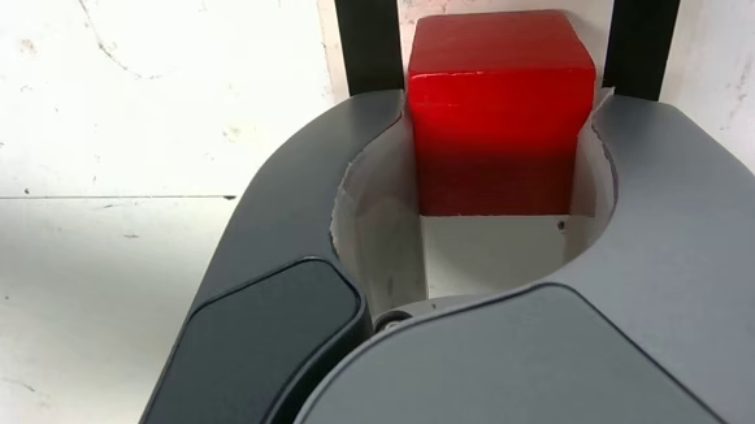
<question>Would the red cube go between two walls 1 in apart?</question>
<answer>No</answer>
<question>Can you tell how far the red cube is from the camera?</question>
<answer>About 4.2 in</answer>
